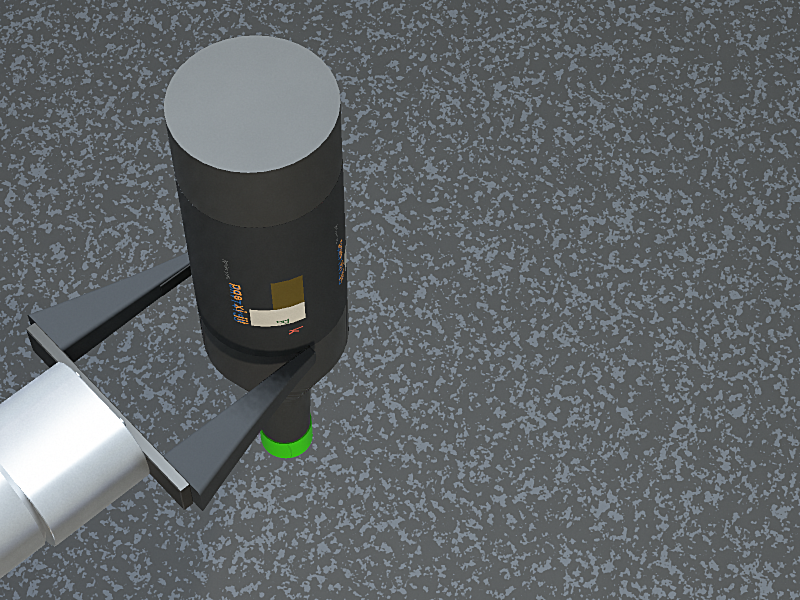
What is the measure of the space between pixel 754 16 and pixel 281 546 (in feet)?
2.699

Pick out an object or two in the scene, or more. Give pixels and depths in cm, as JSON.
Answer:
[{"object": "bottle", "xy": [263, 214], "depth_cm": 75.9}]

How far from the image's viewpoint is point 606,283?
1916 millimetres

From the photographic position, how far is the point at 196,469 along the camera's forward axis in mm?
815

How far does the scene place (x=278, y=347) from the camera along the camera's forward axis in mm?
852

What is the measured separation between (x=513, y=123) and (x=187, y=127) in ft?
4.162

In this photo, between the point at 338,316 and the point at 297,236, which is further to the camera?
the point at 338,316

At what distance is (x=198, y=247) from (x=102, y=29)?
129.9 cm

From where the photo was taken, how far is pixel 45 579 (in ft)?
5.936

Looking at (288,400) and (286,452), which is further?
(286,452)

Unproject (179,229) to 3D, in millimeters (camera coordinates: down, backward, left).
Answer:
(-79, -1948, 246)

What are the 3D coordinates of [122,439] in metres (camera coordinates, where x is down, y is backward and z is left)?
(0.065, -0.812, 0.129)

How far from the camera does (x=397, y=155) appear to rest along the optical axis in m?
1.976

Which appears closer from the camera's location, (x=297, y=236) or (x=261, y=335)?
(x=297, y=236)

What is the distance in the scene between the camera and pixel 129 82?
79.36 inches

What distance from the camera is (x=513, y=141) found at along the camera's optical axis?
1980mm

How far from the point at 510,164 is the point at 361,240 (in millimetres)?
191

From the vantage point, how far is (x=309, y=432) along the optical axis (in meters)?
0.991
